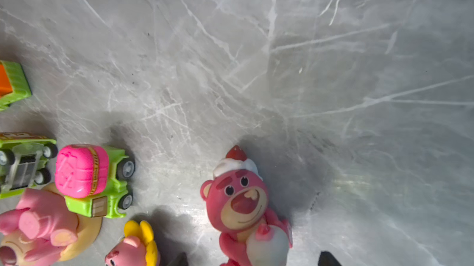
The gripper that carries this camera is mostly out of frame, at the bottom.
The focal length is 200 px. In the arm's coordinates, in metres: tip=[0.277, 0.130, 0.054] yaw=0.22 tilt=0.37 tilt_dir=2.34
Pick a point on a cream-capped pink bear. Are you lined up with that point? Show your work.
Cream-capped pink bear: pixel (240, 203)
Spot straight below the gripper: (253, 253)
Gap right in the picture ≈ -0.009 m
Gap up in the picture ≈ 0.021 m
Picture right, in the arm's axes = (cos(yaw), sin(yaw)) = (cos(0.22), sin(0.22)) = (0.976, 0.218)
Picture up, in the arm's axes = (-sin(yaw), cos(yaw)) = (-0.218, 0.976)
Move = gap right · picture right + gap up · picture up = -0.009 · (0.976, 0.218) + 0.021 · (-0.218, 0.976) = (-0.013, 0.019) m
Goal = tip + move = (0.277, 0.130) + (-0.013, 0.019) = (0.264, 0.149) m
Distance to move = √((-0.013)² + 0.019²) = 0.023 m
Lined up (within 0.02 m)? 0.023 ≥ 0.02, so no
